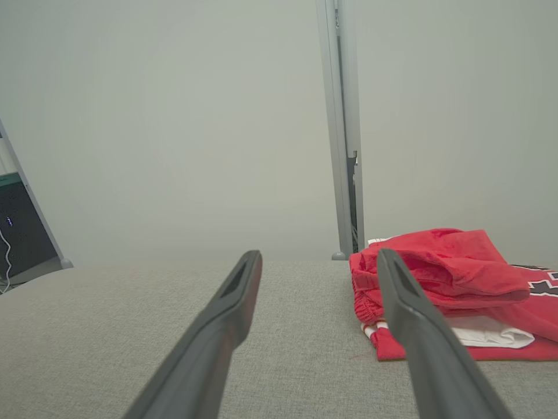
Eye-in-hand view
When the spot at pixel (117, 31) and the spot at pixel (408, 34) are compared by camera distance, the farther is the spot at pixel (117, 31).
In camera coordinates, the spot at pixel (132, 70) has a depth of 76 cm.
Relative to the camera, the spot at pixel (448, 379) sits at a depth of 6 cm.
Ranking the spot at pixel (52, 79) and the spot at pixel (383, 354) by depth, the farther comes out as the spot at pixel (52, 79).
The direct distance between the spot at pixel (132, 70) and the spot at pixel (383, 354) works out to 83 cm.
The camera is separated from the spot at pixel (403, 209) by 68 cm.
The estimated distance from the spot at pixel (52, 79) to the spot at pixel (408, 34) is 92 cm.
